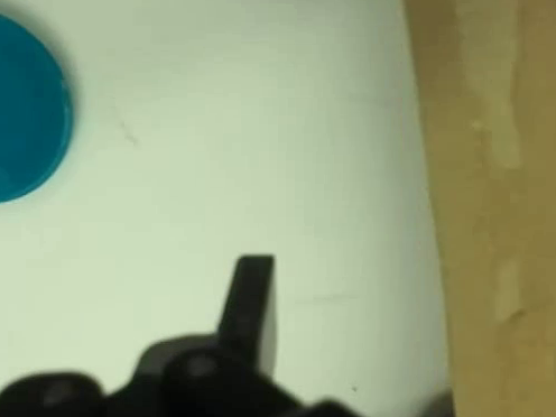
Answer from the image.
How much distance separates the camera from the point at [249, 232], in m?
~0.435 meters

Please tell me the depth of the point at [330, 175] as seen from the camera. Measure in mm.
~423 millimeters

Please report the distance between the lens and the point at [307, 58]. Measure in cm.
~41.0 centimeters

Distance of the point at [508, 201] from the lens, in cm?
~30.8 centimeters

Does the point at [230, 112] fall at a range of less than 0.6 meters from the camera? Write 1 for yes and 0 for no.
1

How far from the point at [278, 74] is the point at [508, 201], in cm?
~15.2 centimeters

